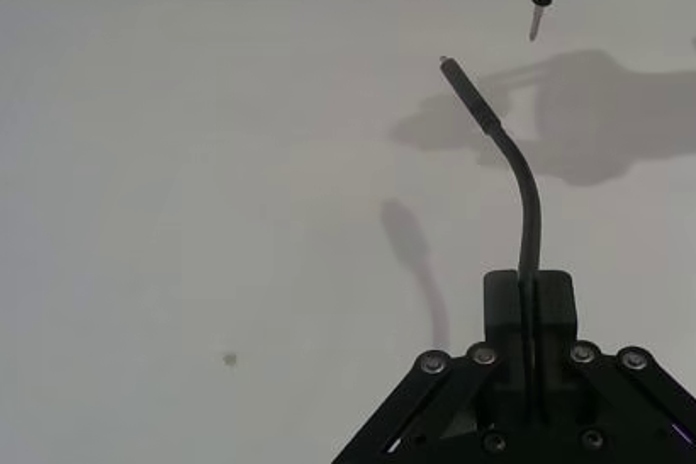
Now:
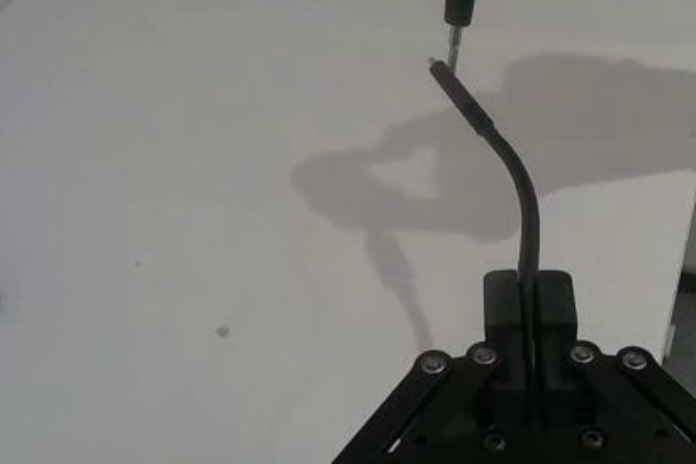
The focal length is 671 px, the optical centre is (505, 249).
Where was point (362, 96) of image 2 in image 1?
[373, 90]
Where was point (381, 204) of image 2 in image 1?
[396, 205]
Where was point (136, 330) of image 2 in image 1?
[131, 341]
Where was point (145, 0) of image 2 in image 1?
out of view
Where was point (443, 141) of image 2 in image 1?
[462, 138]
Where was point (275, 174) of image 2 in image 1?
[282, 172]
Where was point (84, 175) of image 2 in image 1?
[75, 174]
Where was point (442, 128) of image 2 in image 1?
[460, 124]
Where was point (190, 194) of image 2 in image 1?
[190, 194]
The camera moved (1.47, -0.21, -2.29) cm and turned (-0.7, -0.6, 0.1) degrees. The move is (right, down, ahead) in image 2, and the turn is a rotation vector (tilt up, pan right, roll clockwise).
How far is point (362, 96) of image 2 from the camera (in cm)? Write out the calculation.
Match in image 1: (373, 90)
Lens distortion: small
Without the rotation = (373, 90) rotated by (0.7, 0.6, -0.1) degrees = (380, 82)
Disparity in x = 380 − 362 = 18 px
Pixels from centre = 380 − 505 = -125 px
Depth = (focal length × move right − pixels from centre × move ahead) ÷ disparity = (671 × 1.47 − (-125) × (-2.29)) ÷ 18 = (986.37 − 286.25) ÷ 18 = 700.12 ÷ 18 = 38.9 cm
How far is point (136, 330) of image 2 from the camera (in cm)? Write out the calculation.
Match in image 1: (131, 341)
Lens distortion: small
Without the rotation = (131, 341) rotated by (0.7, 0.6, -0.1) degrees = (141, 333)
Disparity in x = 141 − 136 = 5 px, too small to triangulate
Depth by eye ≈ 29.6 cm
